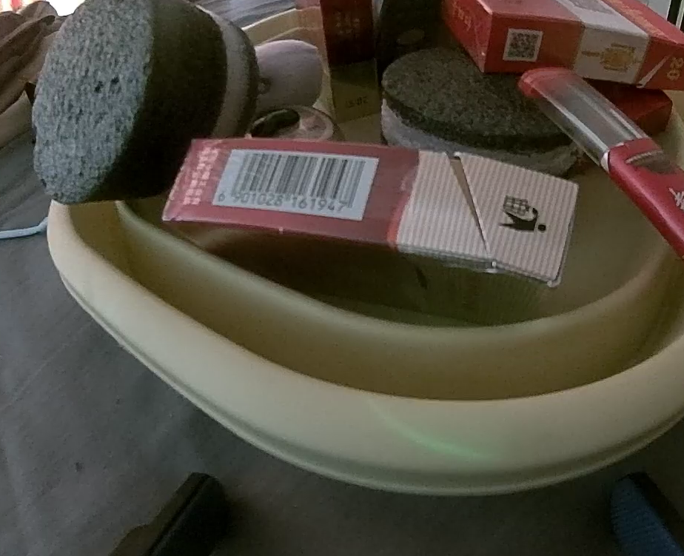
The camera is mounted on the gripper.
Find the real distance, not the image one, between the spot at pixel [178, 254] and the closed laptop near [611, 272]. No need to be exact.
Not in frame.
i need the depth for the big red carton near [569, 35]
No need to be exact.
12 cm.
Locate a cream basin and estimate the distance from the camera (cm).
[495, 423], 7 cm
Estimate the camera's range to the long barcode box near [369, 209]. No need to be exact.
9 cm.
